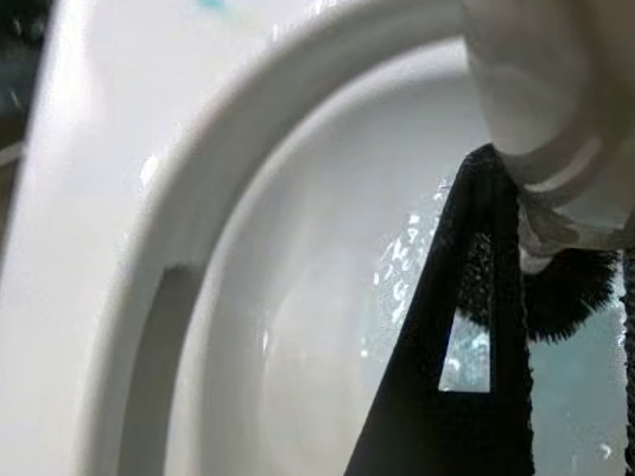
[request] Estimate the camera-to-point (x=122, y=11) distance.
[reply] About 31cm from the camera.
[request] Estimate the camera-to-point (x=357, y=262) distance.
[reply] About 40cm from the camera.
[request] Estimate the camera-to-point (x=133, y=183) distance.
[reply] About 30cm from the camera.
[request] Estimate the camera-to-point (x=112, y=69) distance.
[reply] About 31cm from the camera.
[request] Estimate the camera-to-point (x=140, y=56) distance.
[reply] About 31cm from the camera.
